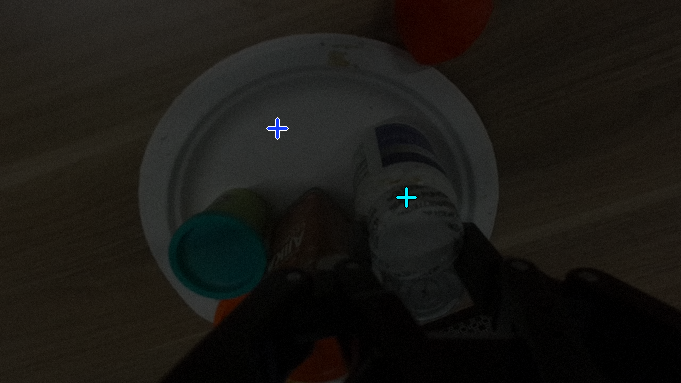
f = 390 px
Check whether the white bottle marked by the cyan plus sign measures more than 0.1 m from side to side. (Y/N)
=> N
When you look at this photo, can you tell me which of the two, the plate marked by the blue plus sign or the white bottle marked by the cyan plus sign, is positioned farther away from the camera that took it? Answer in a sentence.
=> Of the plate marked by the blue plus sign and the white bottle marked by the cyan plus sign, the one sitting further away is the plate.
